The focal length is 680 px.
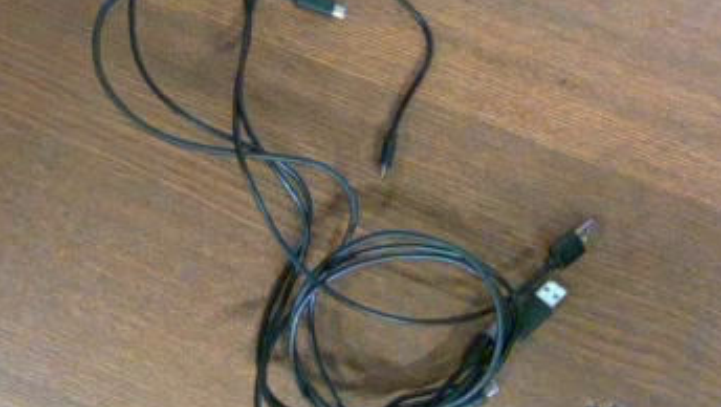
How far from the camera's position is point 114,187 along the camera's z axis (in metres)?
0.383

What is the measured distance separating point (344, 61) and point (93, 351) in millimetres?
220

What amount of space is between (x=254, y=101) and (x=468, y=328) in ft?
0.578

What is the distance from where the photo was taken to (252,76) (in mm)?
396

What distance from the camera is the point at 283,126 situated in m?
0.393

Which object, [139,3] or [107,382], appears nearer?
[107,382]

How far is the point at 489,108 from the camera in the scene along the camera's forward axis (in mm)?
400

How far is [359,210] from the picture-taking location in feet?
1.277

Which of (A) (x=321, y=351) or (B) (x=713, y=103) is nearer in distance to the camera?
(A) (x=321, y=351)

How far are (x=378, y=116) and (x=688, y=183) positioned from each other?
17.6 centimetres

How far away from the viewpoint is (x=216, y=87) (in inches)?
15.52

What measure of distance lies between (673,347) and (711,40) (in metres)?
0.175

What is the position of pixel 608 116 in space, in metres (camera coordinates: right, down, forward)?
(0.139, -0.049, 0.403)

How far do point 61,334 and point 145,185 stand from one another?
3.84 inches

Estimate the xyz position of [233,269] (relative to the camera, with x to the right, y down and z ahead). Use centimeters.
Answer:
(-7.3, 3.7, 38.1)

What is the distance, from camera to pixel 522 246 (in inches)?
15.40

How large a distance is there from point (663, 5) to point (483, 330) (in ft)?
0.704

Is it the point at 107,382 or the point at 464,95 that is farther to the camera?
the point at 464,95

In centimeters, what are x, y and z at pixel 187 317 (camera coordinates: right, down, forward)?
(-9.8, 6.5, 37.6)

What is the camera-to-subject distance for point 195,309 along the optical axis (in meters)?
0.377

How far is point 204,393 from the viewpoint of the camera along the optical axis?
14.63 inches
